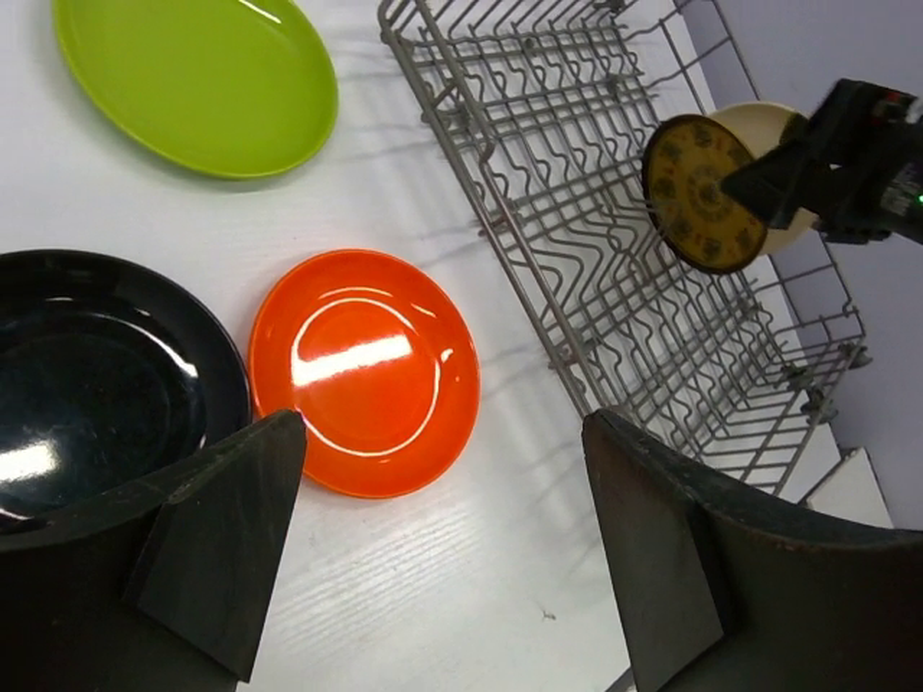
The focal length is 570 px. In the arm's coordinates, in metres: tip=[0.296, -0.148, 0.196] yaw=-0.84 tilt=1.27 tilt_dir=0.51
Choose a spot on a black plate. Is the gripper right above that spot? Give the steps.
Black plate: pixel (123, 378)
Where the gripper would land: (254, 477)
Error right in the picture ≈ -0.068 m
Error up in the picture ≈ 0.042 m
Picture right, in the arm's axes = (cos(yaw), sin(yaw)) = (cos(-0.84), sin(-0.84)) = (0.667, -0.745)
Picture up, in the arm's axes = (-sin(yaw), cos(yaw)) = (0.745, 0.667)
Move = error right * picture right + error up * picture up = -0.068 * (0.667, -0.745) + 0.042 * (0.745, 0.667) = (-0.014, 0.079) m
New position = tip + move = (0.296, -0.148) + (-0.014, 0.079) = (0.282, -0.069) m
Distance to move = sqrt((-0.014)^2 + 0.079^2) = 0.080 m
Lined up (within 0.02 m)? 0.080 >= 0.02, so no
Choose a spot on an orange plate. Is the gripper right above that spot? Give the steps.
Orange plate: pixel (361, 346)
Where the gripper would land: (254, 477)
Error right in the picture ≈ 0.054 m
Error up in the picture ≈ 0.082 m
Picture right, in the arm's axes = (cos(yaw), sin(yaw)) = (cos(-0.84), sin(-0.84)) = (0.667, -0.745)
Picture up, in the arm's axes = (-sin(yaw), cos(yaw)) = (0.745, 0.667)
Move = error right * picture right + error up * picture up = 0.054 * (0.667, -0.745) + 0.082 * (0.745, 0.667) = (0.097, 0.014) m
New position = tip + move = (0.296, -0.148) + (0.097, 0.014) = (0.393, -0.134) m
Distance to move = sqrt(0.097^2 + 0.014^2) = 0.098 m
Lined up (within 0.02 m)? 0.098 >= 0.02, so no
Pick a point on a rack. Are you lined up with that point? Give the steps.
Rack: pixel (545, 94)
Where the gripper would land: (254, 477)
Error right in the picture ≈ 0.217 m
Error up in the picture ≈ 0.352 m
Picture right, in the arm's axes = (cos(yaw), sin(yaw)) = (cos(-0.84), sin(-0.84)) = (0.667, -0.745)
Picture up, in the arm's axes = (-sin(yaw), cos(yaw)) = (0.745, 0.667)
Move = error right * picture right + error up * picture up = 0.217 * (0.667, -0.745) + 0.352 * (0.745, 0.667) = (0.407, 0.073) m
New position = tip + move = (0.296, -0.148) + (0.407, 0.073) = (0.703, -0.075) m
Distance to move = sqrt(0.407^2 + 0.073^2) = 0.413 m
Lined up (within 0.02 m)? 0.413 >= 0.02, so no
